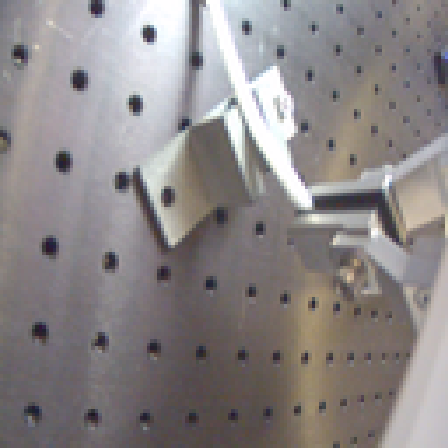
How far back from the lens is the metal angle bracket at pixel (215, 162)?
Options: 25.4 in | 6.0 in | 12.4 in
6.0 in
